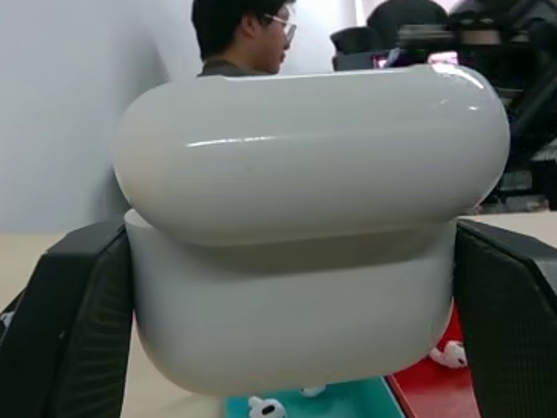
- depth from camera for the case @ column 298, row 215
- 8 cm.
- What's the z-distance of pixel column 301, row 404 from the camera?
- 32 cm.
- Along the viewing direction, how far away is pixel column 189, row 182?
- 8 cm.
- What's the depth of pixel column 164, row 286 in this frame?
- 9 cm.
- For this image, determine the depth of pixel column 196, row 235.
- 8 cm.
